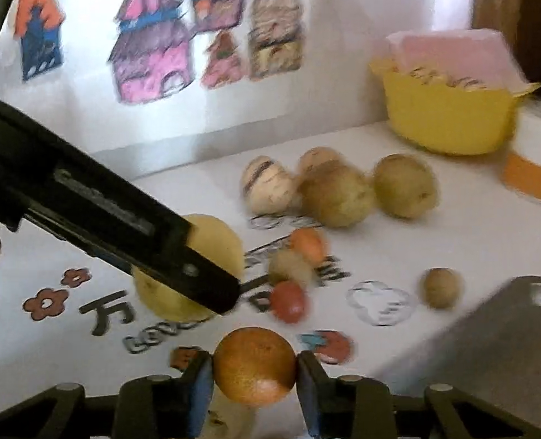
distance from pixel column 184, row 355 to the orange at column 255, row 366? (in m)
0.096 m.
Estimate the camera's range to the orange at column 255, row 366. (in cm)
12.8 cm.
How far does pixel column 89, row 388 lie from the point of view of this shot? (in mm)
185 mm.
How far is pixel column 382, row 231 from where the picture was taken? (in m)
0.330 m.
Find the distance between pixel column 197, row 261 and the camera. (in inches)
5.7 in.
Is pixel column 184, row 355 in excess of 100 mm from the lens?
Yes.
